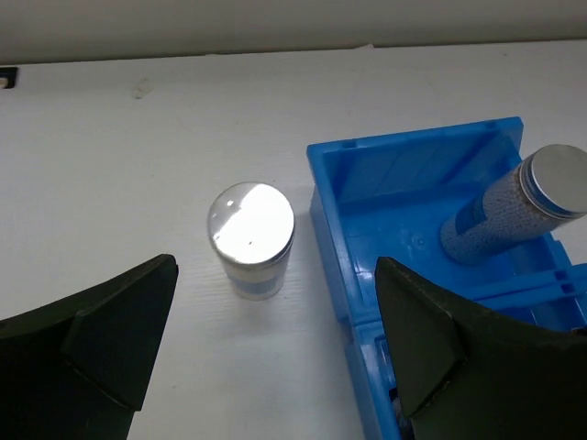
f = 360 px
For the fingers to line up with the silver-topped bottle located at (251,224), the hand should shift 2 centimetres to the left.
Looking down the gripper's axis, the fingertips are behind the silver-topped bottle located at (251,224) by 7 centimetres.
